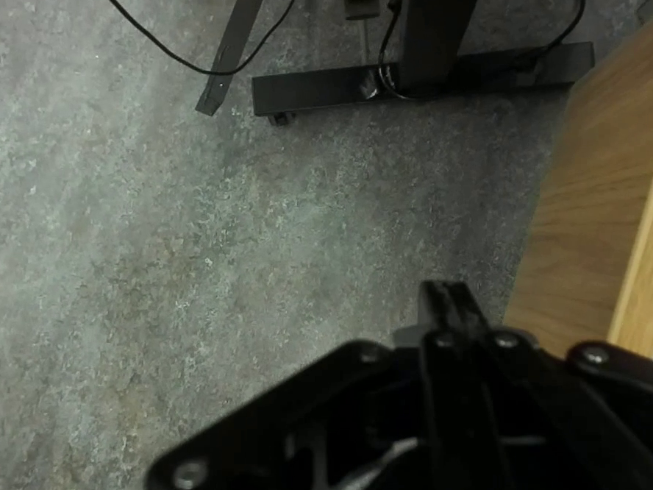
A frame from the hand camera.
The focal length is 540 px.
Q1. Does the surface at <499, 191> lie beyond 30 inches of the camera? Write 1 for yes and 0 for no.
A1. 1

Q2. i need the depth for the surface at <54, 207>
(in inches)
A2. 44.6 inches

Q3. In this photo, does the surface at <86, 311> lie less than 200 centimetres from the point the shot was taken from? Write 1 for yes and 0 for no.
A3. 1

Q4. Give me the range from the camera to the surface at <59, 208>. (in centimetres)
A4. 113.1 centimetres

